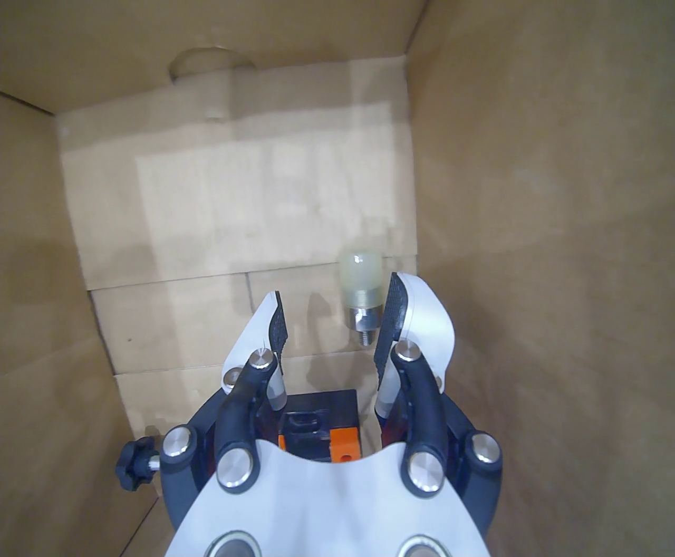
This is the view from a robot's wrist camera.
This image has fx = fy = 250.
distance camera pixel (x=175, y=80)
~5.6 inches

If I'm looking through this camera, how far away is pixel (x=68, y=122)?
~5.6 inches

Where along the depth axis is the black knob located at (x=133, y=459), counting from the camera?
~6.5 inches

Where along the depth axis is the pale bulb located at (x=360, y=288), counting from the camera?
~6.0 inches

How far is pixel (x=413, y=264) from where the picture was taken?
~6.9 inches

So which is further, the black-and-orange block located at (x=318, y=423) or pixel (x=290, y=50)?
The black-and-orange block located at (x=318, y=423)

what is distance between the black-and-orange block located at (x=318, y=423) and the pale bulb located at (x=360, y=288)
~3.6 inches

